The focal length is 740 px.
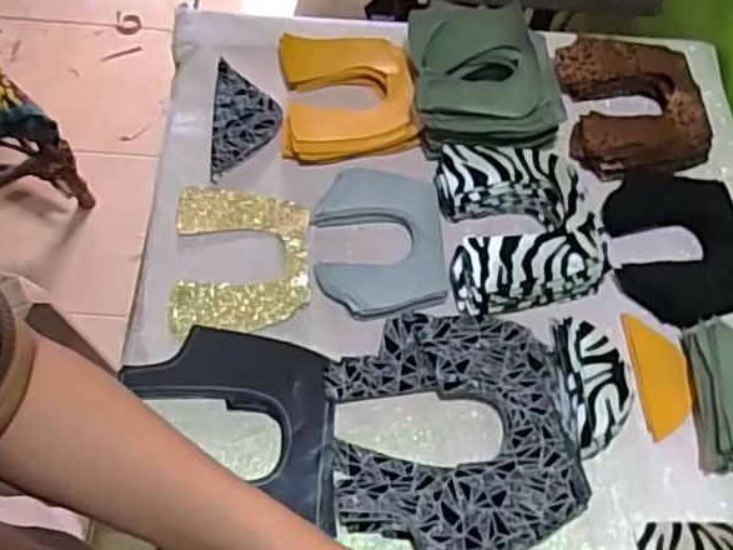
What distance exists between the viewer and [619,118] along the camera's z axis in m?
0.78

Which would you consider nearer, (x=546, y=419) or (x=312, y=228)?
(x=546, y=419)

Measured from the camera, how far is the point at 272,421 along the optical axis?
60.4 centimetres

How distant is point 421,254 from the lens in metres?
0.67

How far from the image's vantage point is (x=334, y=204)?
27.47 inches

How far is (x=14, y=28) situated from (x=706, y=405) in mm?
1717

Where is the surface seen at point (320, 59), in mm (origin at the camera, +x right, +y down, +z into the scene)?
(-49, -226, 781)

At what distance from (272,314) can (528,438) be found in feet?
0.78

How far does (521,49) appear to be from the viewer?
757 mm

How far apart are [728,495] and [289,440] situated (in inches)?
13.93

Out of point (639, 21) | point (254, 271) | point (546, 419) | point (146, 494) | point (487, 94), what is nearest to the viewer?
point (146, 494)

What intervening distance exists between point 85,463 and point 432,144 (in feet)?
1.59

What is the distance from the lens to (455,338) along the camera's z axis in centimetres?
62.3

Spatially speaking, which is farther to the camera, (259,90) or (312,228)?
(259,90)

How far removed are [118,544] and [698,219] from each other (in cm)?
57.9

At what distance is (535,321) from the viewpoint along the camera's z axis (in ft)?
2.23

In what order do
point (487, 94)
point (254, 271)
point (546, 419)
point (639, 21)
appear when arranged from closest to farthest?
1. point (546, 419)
2. point (254, 271)
3. point (487, 94)
4. point (639, 21)

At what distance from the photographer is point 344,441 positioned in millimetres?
600

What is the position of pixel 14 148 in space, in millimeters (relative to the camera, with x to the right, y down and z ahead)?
(-634, -228, 1322)

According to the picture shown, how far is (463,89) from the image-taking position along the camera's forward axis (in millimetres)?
741

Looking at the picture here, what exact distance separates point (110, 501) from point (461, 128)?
0.49 metres

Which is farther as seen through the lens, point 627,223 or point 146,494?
point 627,223

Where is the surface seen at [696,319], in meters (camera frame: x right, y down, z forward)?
(0.292, 0.039, 0.668)
